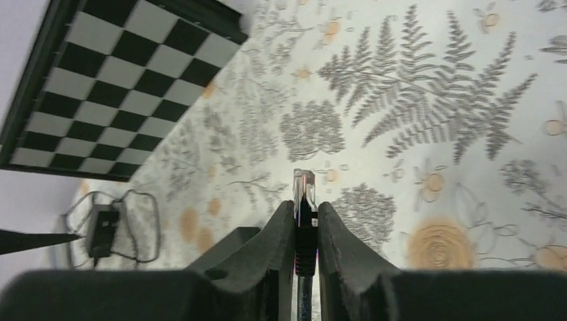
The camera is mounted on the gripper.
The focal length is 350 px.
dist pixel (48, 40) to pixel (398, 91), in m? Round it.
roughly 0.31 m

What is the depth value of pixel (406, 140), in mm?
roughly 225 mm

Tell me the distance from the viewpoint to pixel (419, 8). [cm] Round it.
roughly 23 cm

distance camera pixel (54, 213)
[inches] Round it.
roughly 32 in

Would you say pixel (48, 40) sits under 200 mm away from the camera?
no

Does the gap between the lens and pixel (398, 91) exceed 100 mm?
yes

